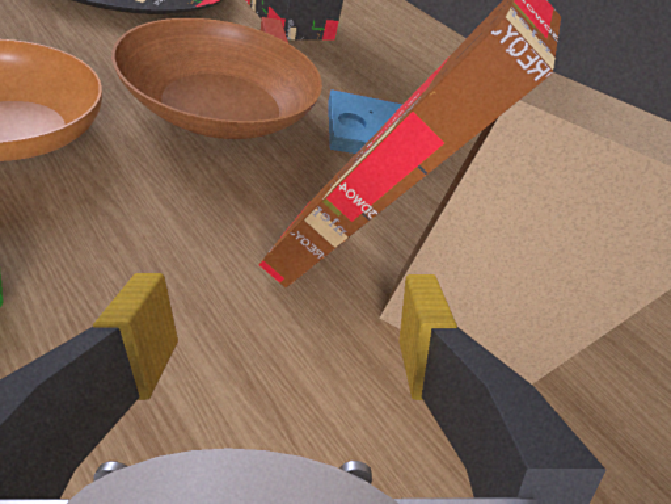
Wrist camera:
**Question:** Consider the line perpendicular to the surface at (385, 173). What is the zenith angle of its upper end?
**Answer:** 90 degrees.

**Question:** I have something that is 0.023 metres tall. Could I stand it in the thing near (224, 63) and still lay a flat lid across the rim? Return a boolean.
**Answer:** True

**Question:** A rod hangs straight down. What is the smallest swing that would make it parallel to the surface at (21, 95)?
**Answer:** 64 degrees.

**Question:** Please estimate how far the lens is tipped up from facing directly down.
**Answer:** 43 degrees.

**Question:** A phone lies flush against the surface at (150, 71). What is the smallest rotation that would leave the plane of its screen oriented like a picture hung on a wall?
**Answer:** 48 degrees.

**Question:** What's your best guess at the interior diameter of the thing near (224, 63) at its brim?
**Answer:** 0.156 metres.

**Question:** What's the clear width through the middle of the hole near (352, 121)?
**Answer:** 0.027 metres.

